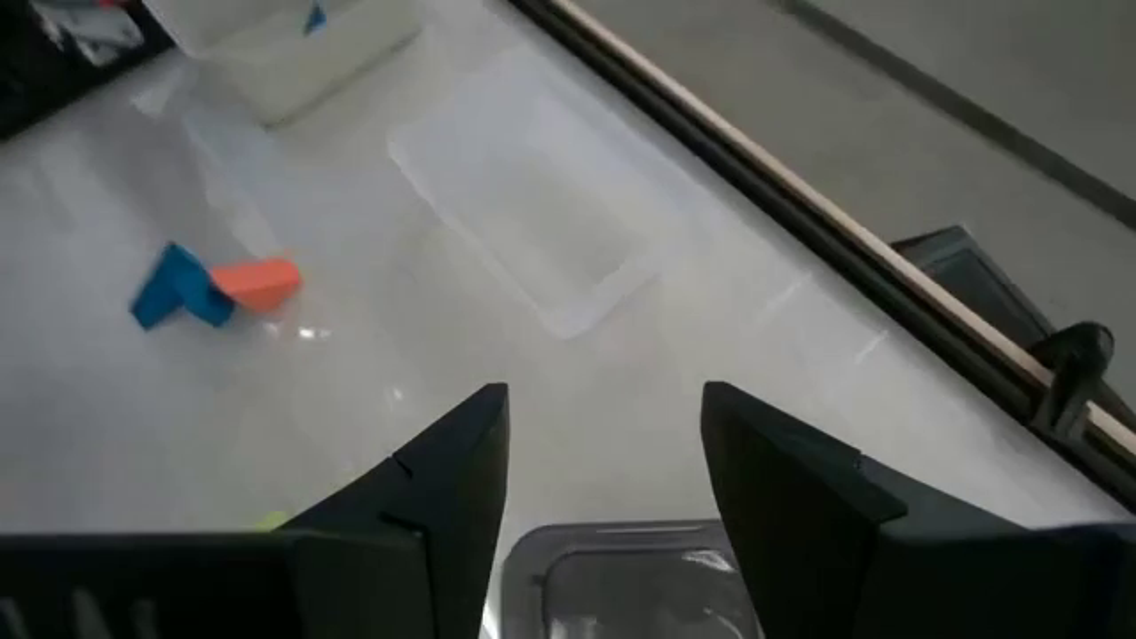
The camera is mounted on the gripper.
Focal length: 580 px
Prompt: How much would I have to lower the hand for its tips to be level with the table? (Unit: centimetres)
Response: Roughly 26.0 centimeters

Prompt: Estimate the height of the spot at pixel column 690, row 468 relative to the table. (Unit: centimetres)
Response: Roughly 0.0 centimeters

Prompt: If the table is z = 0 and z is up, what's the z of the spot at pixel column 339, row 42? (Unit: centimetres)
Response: Roughly 4.2 centimeters

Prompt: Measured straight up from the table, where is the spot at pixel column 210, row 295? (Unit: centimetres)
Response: Roughly 2.7 centimeters

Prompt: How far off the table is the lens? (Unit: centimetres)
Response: Roughly 36.8 centimeters

